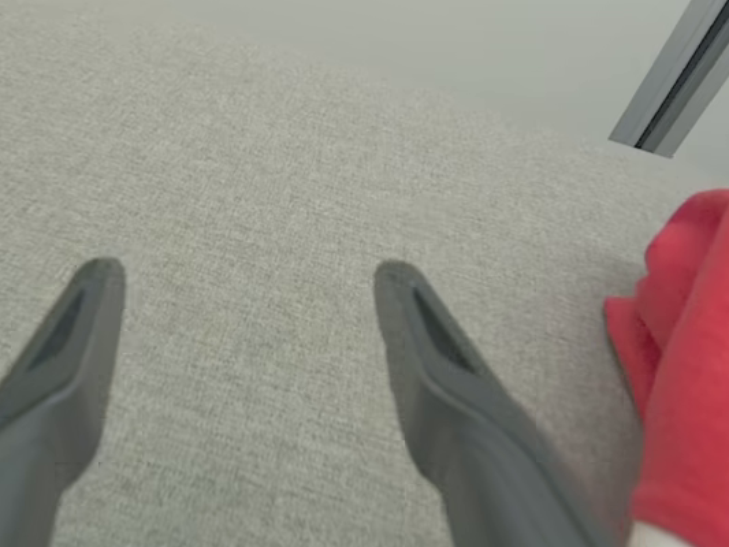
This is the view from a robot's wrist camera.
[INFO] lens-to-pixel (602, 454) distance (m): 0.199
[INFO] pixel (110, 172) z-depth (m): 0.234
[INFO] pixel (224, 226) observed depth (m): 0.229
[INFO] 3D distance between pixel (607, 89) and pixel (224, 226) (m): 0.556
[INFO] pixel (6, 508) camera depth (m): 0.063
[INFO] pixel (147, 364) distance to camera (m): 0.176
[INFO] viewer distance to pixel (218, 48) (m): 0.355
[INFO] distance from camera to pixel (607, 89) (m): 0.678
